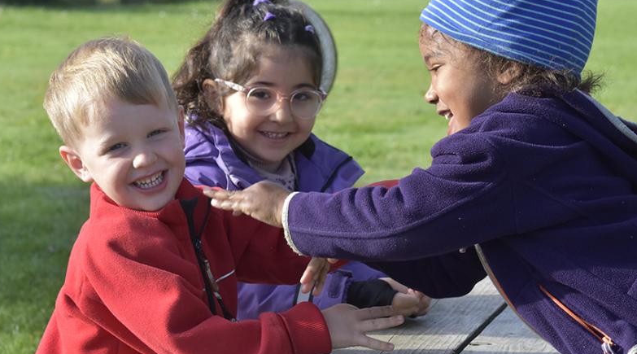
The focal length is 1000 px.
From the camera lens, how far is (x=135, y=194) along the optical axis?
2346mm

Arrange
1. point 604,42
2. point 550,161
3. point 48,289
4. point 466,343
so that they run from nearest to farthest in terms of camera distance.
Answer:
point 550,161, point 466,343, point 48,289, point 604,42

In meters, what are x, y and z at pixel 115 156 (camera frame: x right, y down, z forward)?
(-0.47, -0.05, 2.32)

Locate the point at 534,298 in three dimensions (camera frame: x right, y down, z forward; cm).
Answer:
(49, 27, 223)

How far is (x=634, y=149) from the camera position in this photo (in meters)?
2.28

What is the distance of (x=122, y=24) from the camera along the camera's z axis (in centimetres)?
2102

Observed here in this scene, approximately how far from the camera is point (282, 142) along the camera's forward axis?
3.25 meters

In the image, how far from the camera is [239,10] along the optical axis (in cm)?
339

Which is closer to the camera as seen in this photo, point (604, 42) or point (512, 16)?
point (512, 16)

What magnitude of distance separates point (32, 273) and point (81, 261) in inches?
143

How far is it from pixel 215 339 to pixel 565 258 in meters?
0.78

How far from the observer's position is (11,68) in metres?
14.6

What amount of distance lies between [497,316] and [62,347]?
1308 mm

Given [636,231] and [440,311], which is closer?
[636,231]

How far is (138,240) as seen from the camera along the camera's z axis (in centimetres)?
222

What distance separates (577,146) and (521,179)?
0.17 metres

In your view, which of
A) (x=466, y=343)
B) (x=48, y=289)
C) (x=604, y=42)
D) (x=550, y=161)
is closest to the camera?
(x=550, y=161)

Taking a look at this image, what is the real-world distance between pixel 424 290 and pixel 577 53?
731 millimetres

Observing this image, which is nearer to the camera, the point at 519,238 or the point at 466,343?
the point at 519,238

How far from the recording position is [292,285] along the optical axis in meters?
2.99

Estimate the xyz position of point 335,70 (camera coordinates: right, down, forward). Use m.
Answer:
(0.07, -0.45, 4.22)

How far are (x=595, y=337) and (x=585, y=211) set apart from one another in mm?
276

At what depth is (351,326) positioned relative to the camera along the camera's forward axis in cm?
232
